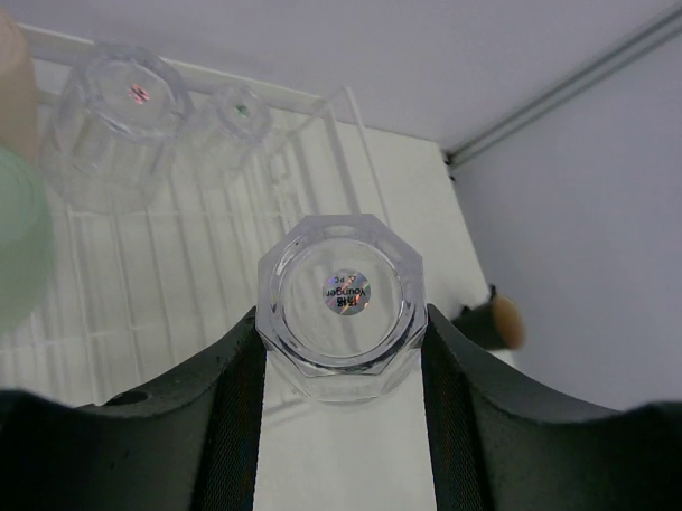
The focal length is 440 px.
Question: Tell me the distance between the camera and the point at (227, 88).
Answer: In camera coordinates, the point at (227, 88) has a depth of 33 cm.

Question: Any green tumbler in view? (Y/N)
Answer: Y

